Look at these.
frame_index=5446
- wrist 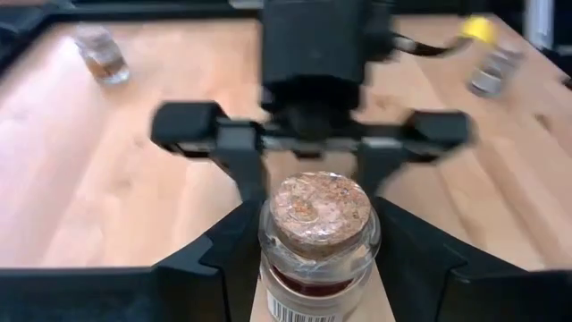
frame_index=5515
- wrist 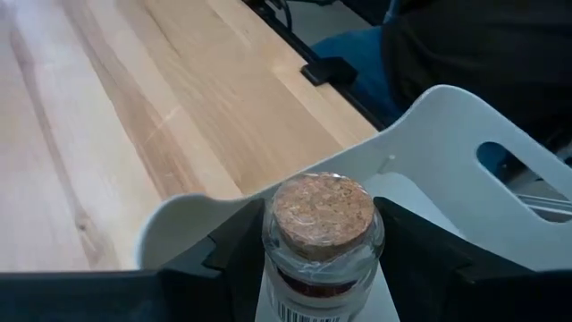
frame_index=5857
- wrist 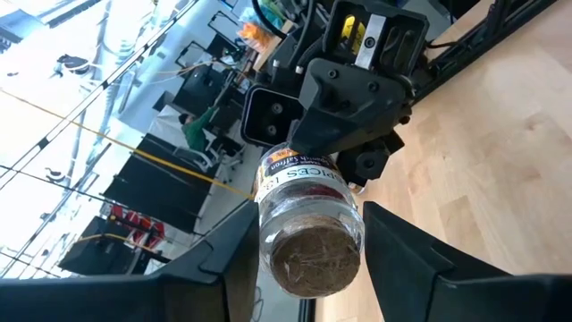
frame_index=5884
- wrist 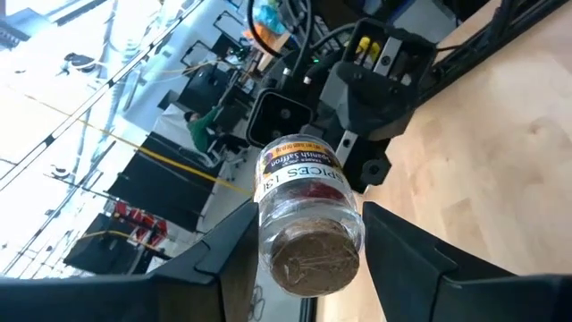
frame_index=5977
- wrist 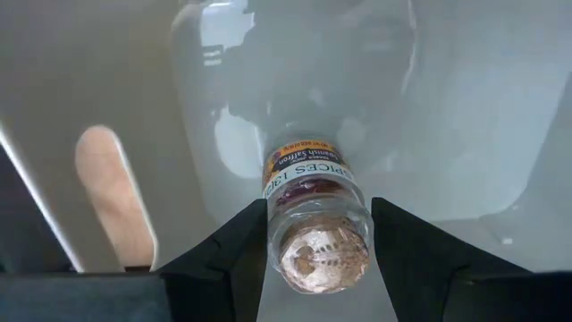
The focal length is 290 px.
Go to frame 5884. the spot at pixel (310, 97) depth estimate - 248 millimetres
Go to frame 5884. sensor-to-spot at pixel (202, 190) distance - 4630 millimetres
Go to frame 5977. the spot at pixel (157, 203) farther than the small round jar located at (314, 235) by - 75 millimetres
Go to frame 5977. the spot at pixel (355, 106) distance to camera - 142 millimetres
